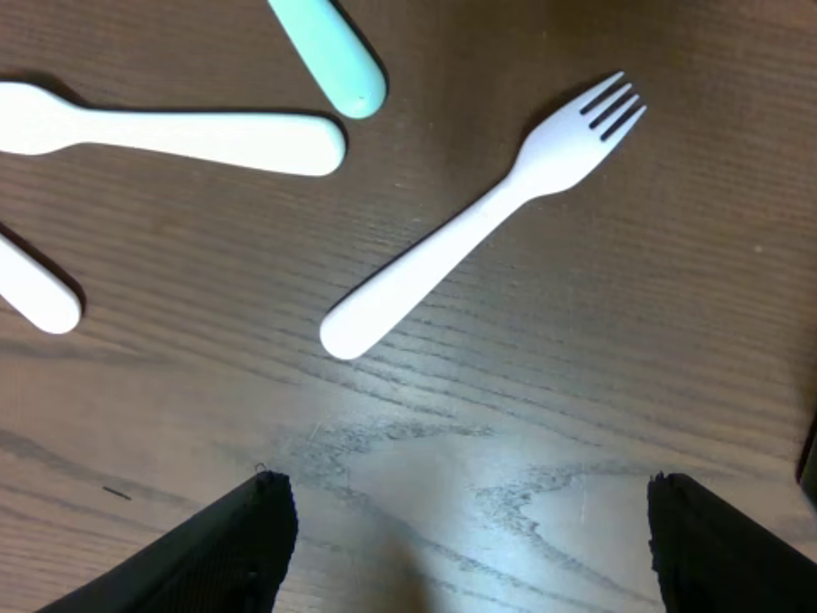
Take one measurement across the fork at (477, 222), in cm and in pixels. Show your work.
True size ~ 15.7 cm
Edges: (329, 350), (626, 95)
Apparent size = sqrt((626 - 329)**2 + (350 - 95)**2) = 391 px
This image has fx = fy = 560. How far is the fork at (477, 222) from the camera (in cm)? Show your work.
Distance from the camera = focal length * true size / apparent size = 560 * 15.7 / 391 = 22.5 cm
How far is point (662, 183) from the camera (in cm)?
21.8
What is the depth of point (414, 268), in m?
0.226
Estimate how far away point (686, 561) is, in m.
0.082
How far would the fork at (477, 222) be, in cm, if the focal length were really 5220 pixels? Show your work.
Distance from the camera = focal length * true size / apparent size = 5220 * 15.7 / 391 = 209.6 cm
